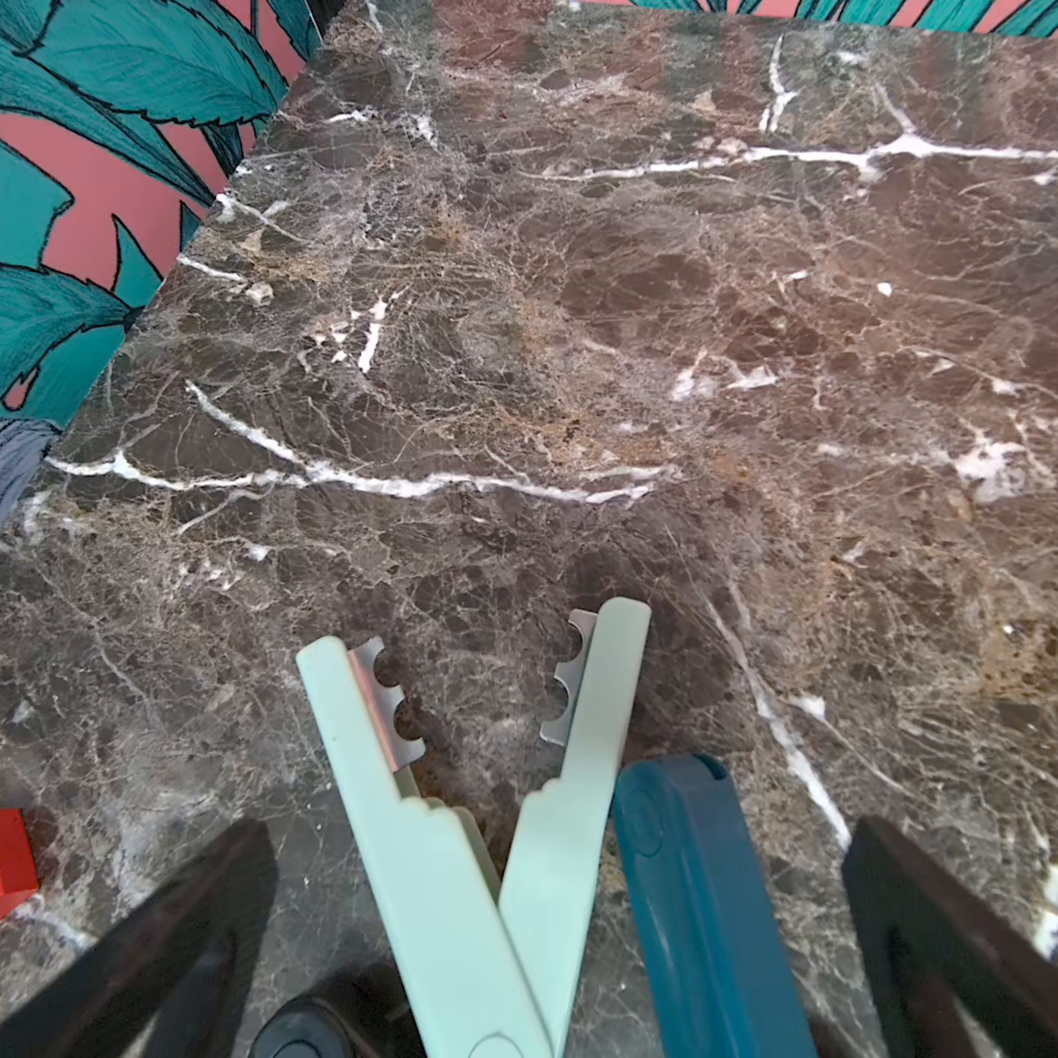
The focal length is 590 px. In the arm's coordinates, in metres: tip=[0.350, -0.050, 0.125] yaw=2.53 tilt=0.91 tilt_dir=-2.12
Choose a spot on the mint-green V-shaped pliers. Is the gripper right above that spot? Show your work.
Mint-green V-shaped pliers: pixel (489, 960)
Going straight down, the gripper lands at: (580, 832)
Gap right in the picture: about -0.026 m
Gap up in the picture: about -0.029 m
Picture right, in the arm's axes = (cos(yaw), sin(yaw)) = (cos(2.53), sin(2.53)) = (-0.819, 0.574)
Picture up, in the arm's axes = (-sin(yaw), cos(yaw)) = (-0.574, -0.819)
Move = gap right * picture right + gap up * picture up = -0.026 * (-0.819, 0.574) + (-0.029) * (-0.574, -0.819) = (0.038, 0.009) m
Target = tip + move = (0.350, -0.050) + (0.038, 0.009) = (0.388, -0.041) m
Distance to move = sqrt(0.038^2 + 0.009^2) = 0.039 m
Lined up (within 0.02 m)? 0.039 >= 0.02, so no
